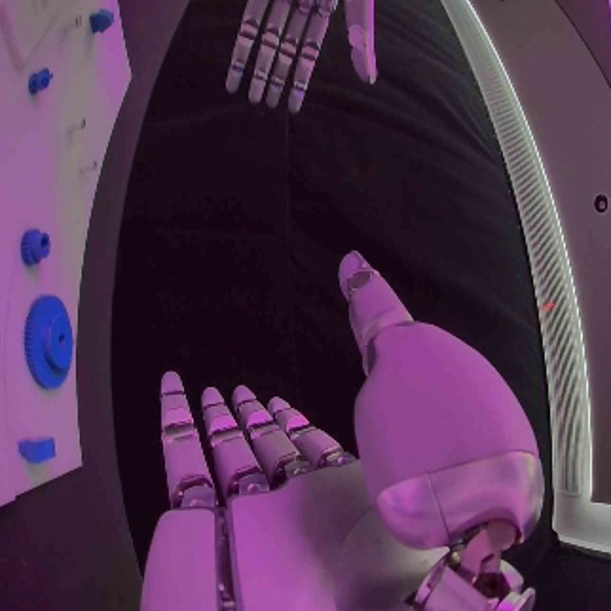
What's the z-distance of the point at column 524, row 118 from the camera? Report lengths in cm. approximately 94.7 centimetres
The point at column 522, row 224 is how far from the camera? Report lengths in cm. approximately 99.3 centimetres
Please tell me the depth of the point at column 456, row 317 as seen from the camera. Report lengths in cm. approximately 74.2 centimetres
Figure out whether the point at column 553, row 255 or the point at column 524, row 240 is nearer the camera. the point at column 553, row 255
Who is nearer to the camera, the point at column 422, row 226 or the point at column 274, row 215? the point at column 274, row 215
